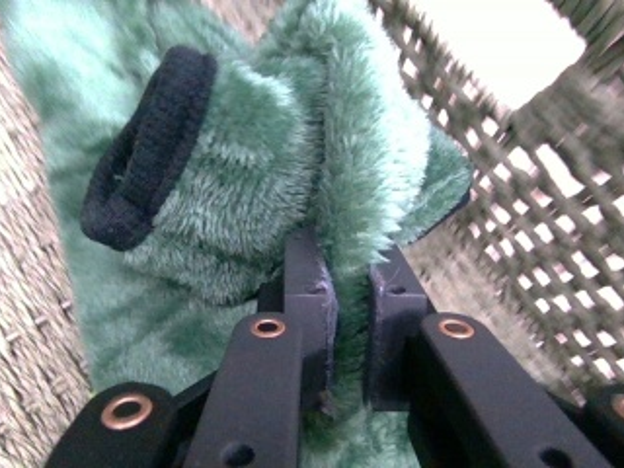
estimated depth of the black elastic cuff at column 143, row 147: 11.3 cm
lens-to-green fuzzy garment at column 275, row 195 distance: 11.7 cm
the spot at column 264, row 215 observed depth: 11.9 cm
the spot at column 250, row 133 to the black elastic cuff at column 143, row 147 straight line: 3.0 cm
the spot at column 609, row 73 to the green fuzzy garment at column 275, row 195 straight line: 8.7 cm
